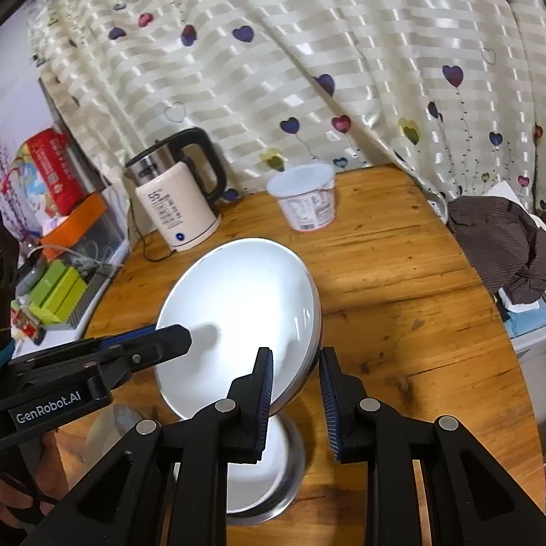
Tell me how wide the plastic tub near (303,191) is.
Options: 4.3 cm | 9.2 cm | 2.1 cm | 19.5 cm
9.2 cm
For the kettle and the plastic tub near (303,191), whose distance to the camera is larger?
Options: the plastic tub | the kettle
the kettle
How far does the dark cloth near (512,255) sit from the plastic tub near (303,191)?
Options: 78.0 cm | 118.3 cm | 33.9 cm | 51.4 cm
51.4 cm
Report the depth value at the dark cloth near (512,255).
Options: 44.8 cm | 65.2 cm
44.8 cm
